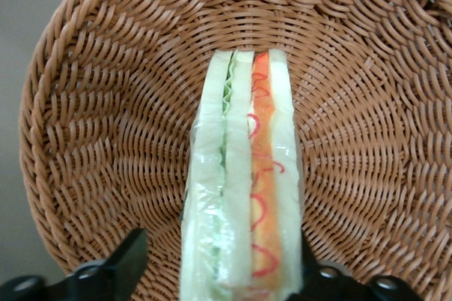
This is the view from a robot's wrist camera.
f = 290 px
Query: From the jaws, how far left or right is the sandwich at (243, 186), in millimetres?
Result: Maybe 13 millimetres right.
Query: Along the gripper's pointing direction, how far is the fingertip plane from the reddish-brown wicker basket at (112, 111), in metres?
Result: That'd be 0.058 metres.
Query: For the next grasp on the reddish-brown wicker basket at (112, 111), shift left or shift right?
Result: Left, as far as I can tell.
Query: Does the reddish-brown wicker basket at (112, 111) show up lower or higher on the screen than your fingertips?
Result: The reddish-brown wicker basket at (112, 111) is higher in the photo.
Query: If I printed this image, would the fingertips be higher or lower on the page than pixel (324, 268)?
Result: The fingertips are higher in the image.
